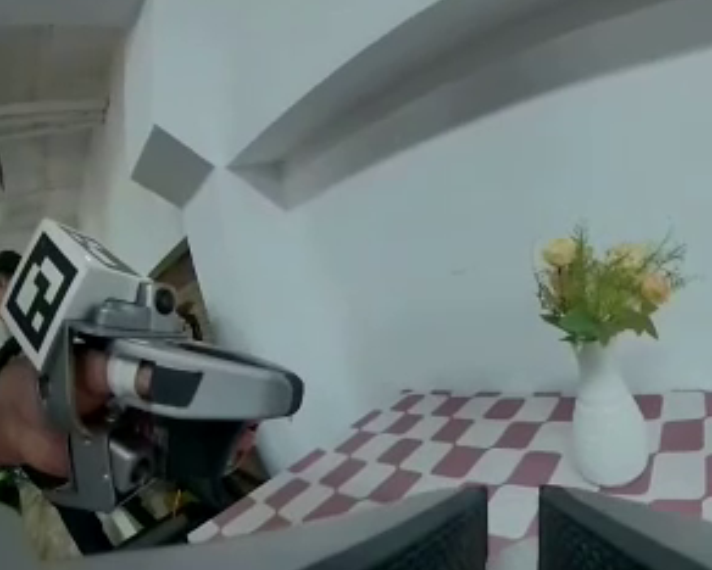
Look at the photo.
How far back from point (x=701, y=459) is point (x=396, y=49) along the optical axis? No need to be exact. 36 cm
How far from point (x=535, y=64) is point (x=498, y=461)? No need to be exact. 69 cm
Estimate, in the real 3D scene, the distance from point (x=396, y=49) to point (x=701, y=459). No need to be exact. 84 cm
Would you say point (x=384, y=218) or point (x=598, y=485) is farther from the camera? point (x=384, y=218)
